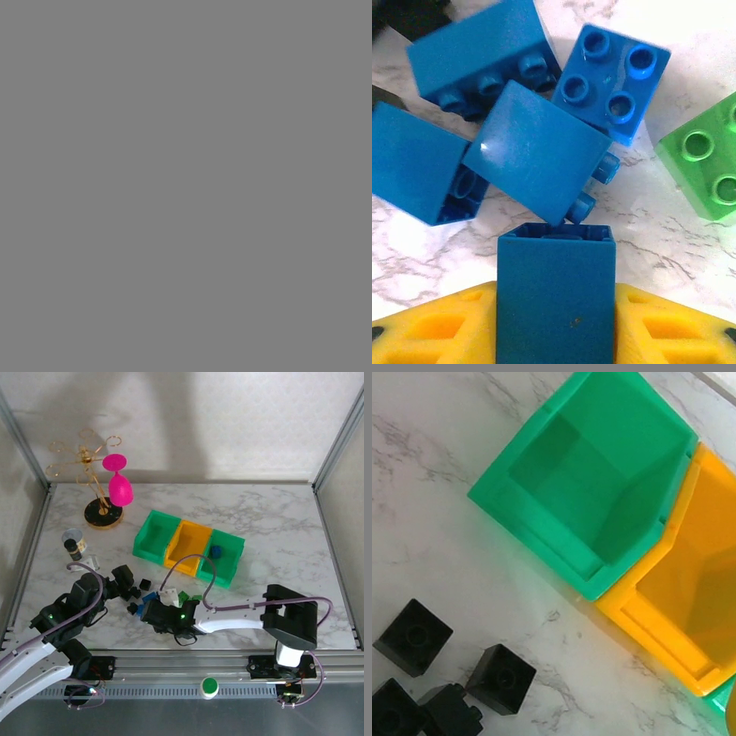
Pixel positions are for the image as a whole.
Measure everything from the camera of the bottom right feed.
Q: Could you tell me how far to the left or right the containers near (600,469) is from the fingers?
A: Right 7.8 centimetres
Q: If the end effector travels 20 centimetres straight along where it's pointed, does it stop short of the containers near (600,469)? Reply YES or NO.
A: YES
